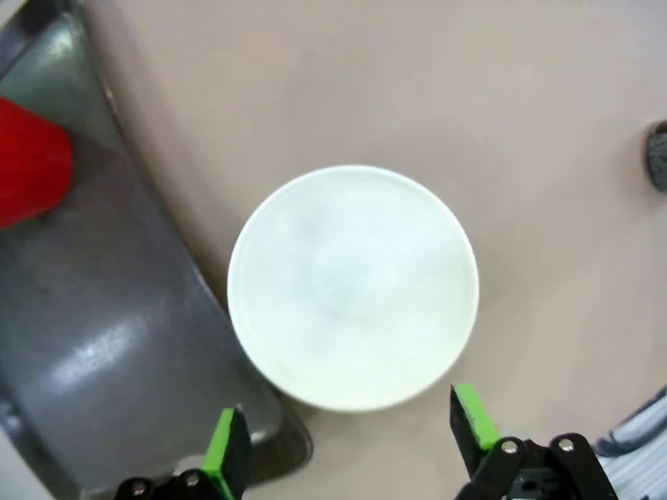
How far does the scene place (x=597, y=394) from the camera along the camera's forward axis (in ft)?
0.743

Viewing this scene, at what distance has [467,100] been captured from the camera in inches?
7.50

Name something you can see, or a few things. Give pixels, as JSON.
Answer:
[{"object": "red cup", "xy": [31, 160]}, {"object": "white bowl", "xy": [353, 286]}]

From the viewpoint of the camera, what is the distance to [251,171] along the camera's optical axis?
191mm

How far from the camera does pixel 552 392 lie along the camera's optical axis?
0.222m

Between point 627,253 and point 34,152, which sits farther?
point 627,253

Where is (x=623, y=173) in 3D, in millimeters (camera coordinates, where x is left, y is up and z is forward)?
(-207, 59, 200)

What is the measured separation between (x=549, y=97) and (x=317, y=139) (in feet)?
0.486

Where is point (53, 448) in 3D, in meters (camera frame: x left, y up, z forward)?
(0.210, -0.147, 0.211)

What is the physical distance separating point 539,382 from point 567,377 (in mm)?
26

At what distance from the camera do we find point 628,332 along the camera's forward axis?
0.719 feet

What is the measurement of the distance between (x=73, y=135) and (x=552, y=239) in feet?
0.956

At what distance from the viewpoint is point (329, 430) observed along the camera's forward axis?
21.8 centimetres

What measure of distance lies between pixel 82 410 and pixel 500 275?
279mm

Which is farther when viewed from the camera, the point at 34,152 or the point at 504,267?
the point at 504,267

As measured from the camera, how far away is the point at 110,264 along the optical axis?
18.2cm

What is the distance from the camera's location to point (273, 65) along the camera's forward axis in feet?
0.593
